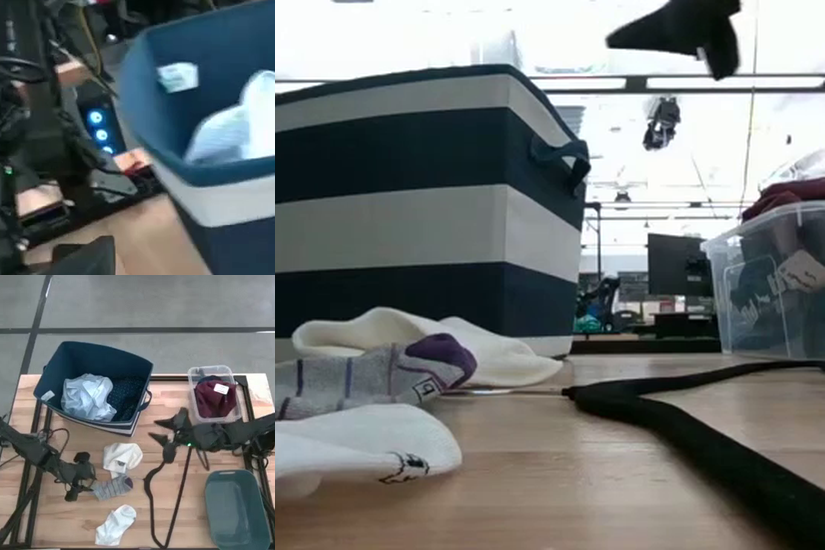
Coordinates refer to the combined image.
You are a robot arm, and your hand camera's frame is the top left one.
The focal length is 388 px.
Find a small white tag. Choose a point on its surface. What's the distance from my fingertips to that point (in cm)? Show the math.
Where the fingertips would meet: pixel (206, 259), depth ≈ 10.9 cm
Small white tag: pixel (179, 75), depth ≈ 49.1 cm
Ahead = object depth − fingertip depth = 49.1 − 10.9 = 38.2 cm
Right of the fingertips ≈ 0.2 cm
Down from the fingertips ≈ -16.8 cm
Total distance = √(ahead² + right² + down²) = √(38.2² + 0.2² + (-16.8)²) = 41.7 cm
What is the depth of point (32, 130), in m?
0.523
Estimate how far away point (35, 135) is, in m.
0.523
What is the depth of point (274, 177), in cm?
18.1
